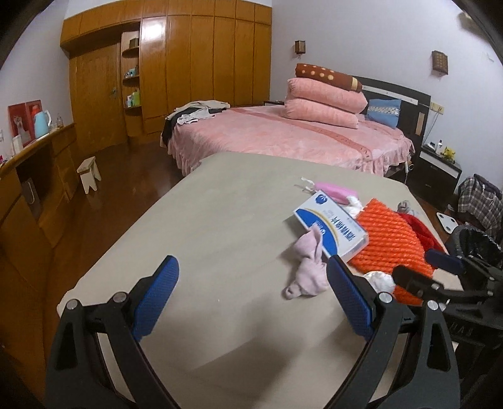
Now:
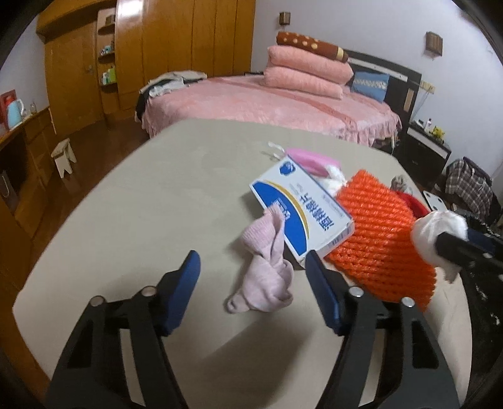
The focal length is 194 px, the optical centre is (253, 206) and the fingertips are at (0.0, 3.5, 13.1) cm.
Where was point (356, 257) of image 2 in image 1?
[371, 260]
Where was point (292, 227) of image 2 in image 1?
[326, 239]
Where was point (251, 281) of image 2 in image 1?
[303, 274]
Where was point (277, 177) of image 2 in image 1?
[314, 205]
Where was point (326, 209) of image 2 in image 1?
[349, 227]
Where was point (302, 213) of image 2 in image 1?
[333, 230]
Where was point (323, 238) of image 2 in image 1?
[347, 245]
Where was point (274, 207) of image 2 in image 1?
[314, 226]
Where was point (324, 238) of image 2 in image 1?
[349, 246]
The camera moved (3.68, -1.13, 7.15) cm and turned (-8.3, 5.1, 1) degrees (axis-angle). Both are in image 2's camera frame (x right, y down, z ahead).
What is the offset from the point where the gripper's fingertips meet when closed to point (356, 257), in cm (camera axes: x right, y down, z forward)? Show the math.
In image 1: (371, 260)
Lens distortion: too large to triangulate
Depth by eye ≈ 15.5 cm
Right of the camera ≈ 9.5 cm
Down from the camera ≈ 4.6 cm
From the fingertips = (right, down, depth) - fingertips = (9.5, 4.6, 15.5) - (0.0, 3.5, 13.1) = (9.5, 1.1, 2.4) cm
Is that point where the fingertips would close? no
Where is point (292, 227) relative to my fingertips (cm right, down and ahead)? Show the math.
In image 1: (326, 239)
Lens distortion: too large to triangulate
Depth by eye ≈ 15.9 cm
Right of the camera = (x - centre x) × depth / focal length = (292 - 253) × 15.9 / 194 = 3.2 cm
Down from the camera = (y - centre y) × depth / focal length = (227 - 206) × 15.9 / 194 = 1.7 cm
From the fingertips = (right, down, depth) - fingertips = (3.2, 1.7, 15.9) - (0.0, 3.5, 13.1) = (3.2, -1.8, 2.8) cm
Is that point where the fingertips would close? no
